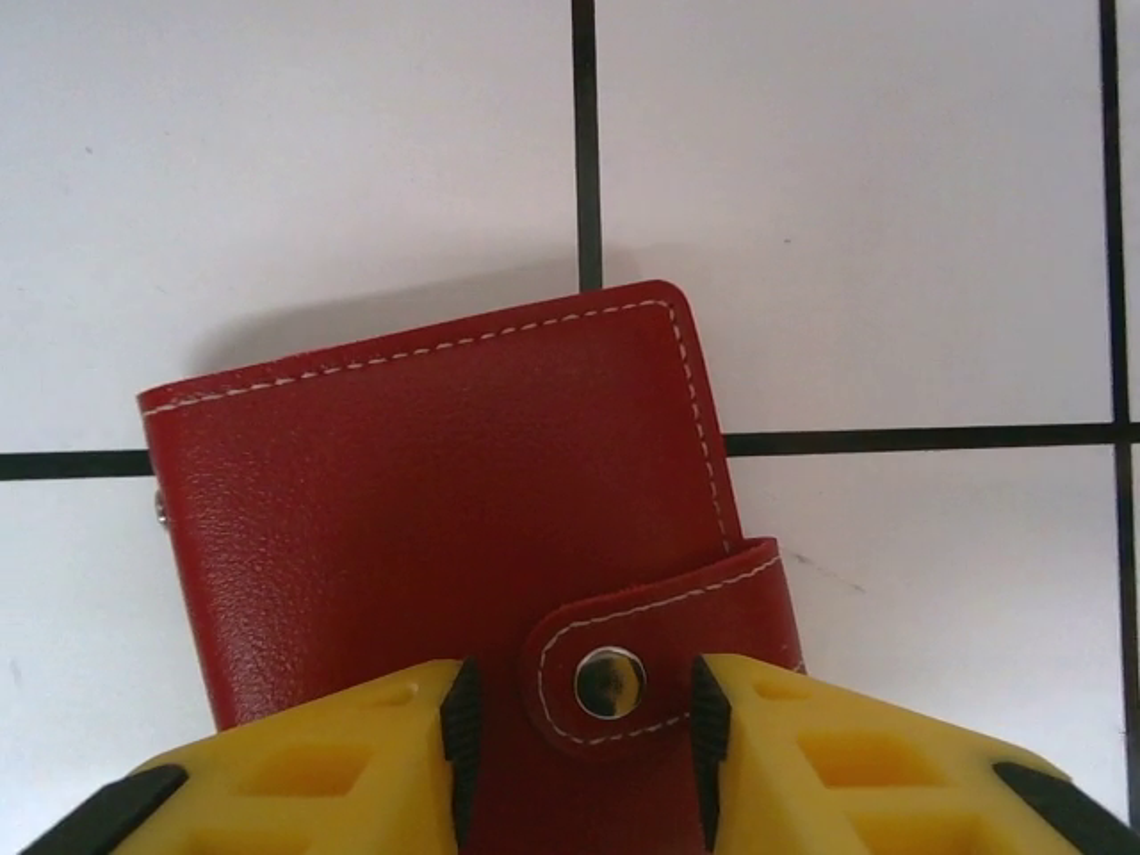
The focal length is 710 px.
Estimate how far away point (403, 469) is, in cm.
9.4
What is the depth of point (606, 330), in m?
0.098
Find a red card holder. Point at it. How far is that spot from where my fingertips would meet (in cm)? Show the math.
Where the fingertips would meet: pixel (585, 694), depth ≈ 9.3 cm
Red card holder: pixel (496, 488), depth ≈ 9.4 cm
Forward = object depth − fingertip depth = 9.4 − 9.3 = 0.1 cm
Right of the fingertips ≈ -1.2 cm
Down from the fingertips ≈ -2.7 cm
Straight-line distance = √(forward² + right² + down²) = √(0.1² + (-1.2)² + (-2.7)²) = 3.0 cm
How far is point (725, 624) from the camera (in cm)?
9.4
